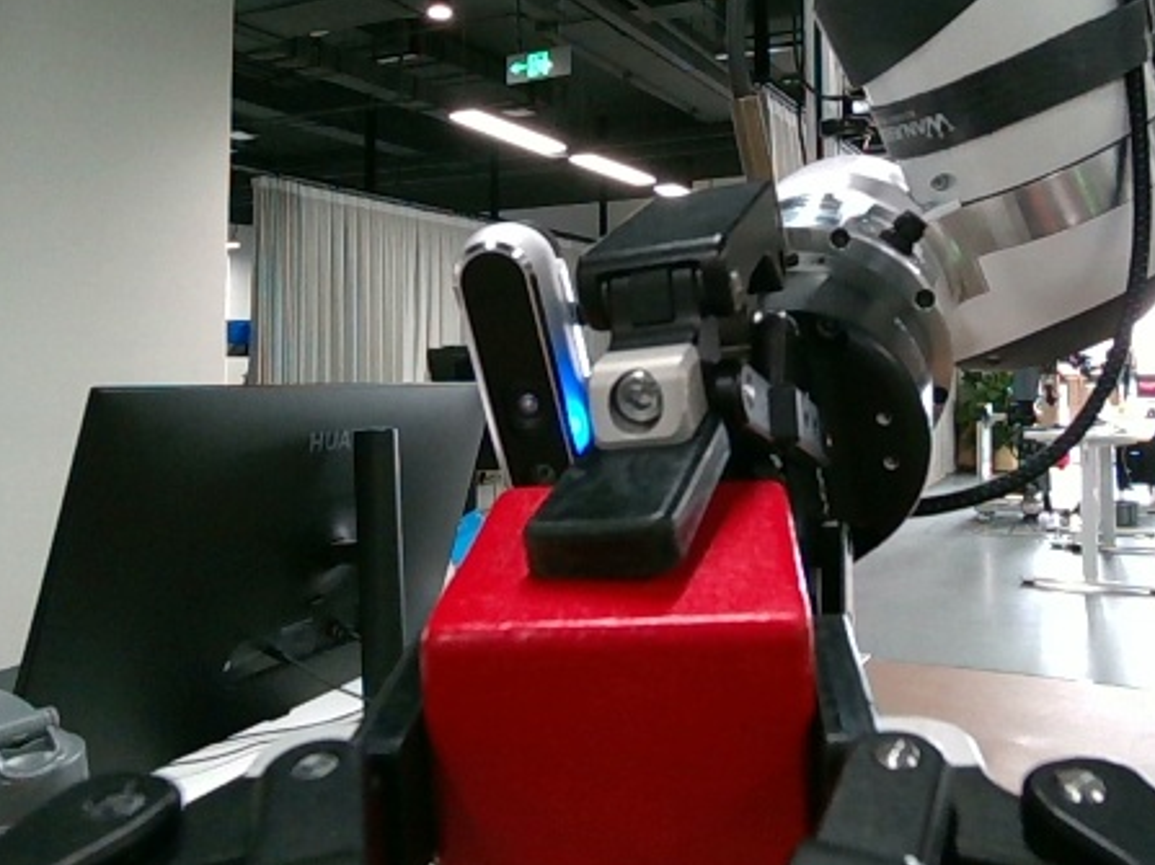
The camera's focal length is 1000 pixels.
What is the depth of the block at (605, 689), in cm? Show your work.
Actual size ≈ 4.7 cm
Edges: (422, 689), (815, 689)
Size in pixels = 815 − 422 = 393 px
Depth = focal length × actual size ÷ size in pixels = 1000 × 4.7 ÷ 393 = 12.0 cm
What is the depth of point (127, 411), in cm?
73.2
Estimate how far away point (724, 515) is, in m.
0.15
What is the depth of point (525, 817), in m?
0.12
